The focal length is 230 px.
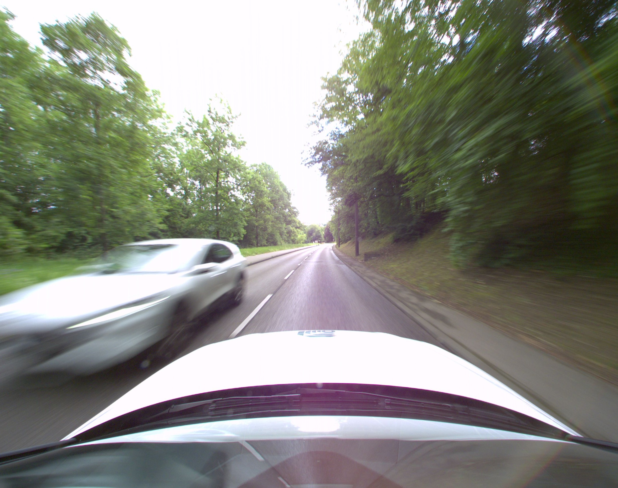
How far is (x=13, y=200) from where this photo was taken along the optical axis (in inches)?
532

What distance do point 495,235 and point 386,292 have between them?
10.5ft

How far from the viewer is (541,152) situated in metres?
3.79

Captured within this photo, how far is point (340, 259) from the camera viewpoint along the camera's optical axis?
20021 millimetres

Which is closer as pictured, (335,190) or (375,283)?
(375,283)

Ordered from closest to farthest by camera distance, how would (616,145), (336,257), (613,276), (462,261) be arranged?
(616,145), (613,276), (462,261), (336,257)

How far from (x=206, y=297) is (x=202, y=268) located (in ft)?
1.94

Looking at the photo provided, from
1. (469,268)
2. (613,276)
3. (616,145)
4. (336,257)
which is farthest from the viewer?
(336,257)

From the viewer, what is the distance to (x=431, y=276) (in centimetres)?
749

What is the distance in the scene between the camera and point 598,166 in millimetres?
3251

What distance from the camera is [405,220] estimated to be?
52.3ft

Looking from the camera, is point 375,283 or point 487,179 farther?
point 375,283

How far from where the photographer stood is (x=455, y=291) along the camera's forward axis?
5.68 metres

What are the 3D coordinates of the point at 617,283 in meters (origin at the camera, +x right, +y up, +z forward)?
(4.72, -0.62, 3.59)

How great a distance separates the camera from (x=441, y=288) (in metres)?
6.18

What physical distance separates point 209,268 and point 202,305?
2.58ft

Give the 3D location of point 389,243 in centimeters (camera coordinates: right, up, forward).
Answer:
(562, -9, 1710)

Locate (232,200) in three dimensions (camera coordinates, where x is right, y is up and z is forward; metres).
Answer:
(-11.68, 5.96, 33.40)

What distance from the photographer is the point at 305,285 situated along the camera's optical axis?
27.8 ft

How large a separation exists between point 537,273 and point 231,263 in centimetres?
642

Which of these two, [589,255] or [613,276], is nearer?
[613,276]

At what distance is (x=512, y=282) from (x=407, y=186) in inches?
252

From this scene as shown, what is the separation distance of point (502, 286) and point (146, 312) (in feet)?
21.9
